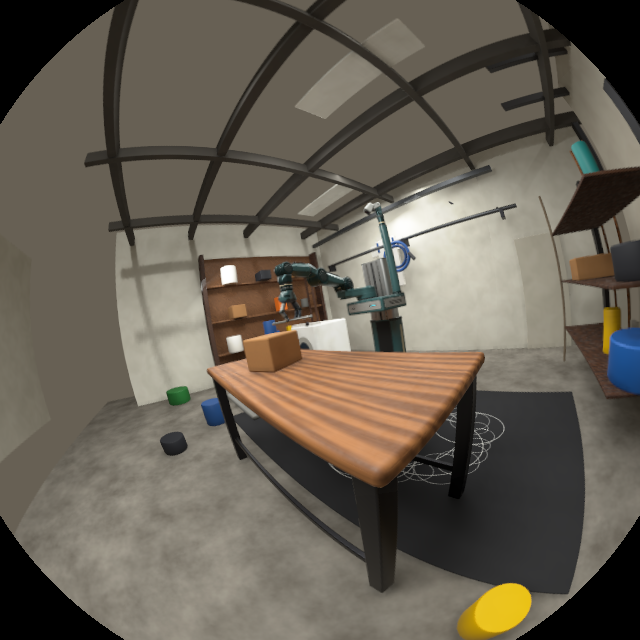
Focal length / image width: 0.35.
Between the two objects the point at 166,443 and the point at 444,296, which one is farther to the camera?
the point at 444,296

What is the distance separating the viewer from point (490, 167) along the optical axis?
6.747ft

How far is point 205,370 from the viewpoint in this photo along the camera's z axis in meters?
3.762

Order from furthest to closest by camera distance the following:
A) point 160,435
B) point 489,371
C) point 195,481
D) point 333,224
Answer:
1. point 333,224
2. point 489,371
3. point 160,435
4. point 195,481

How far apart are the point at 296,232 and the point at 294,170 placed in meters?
2.880

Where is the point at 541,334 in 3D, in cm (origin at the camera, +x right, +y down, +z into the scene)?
(314.8, 20.6, 210.4)

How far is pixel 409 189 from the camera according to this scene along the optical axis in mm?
3427

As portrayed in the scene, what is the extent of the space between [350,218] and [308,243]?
1.297m

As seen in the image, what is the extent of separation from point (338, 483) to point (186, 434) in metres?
1.791

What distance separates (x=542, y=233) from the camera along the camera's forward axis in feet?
6.158

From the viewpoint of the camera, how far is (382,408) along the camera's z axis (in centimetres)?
50.9

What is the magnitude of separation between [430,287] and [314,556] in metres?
3.880

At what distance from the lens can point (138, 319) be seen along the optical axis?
3.060 meters

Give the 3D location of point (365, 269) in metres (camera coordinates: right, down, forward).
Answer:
(0.312, -0.346, 1.501)

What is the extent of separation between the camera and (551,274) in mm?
1871

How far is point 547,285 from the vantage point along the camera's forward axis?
76.76 inches

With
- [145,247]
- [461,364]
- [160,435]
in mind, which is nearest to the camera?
[461,364]

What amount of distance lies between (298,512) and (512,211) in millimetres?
4112

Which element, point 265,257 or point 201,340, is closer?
point 201,340

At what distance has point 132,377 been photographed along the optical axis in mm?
2890

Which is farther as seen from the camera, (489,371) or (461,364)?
(489,371)

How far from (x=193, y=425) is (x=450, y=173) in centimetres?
520.6

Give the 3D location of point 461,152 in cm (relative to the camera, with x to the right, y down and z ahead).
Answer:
(191.9, -227.2, 203.6)
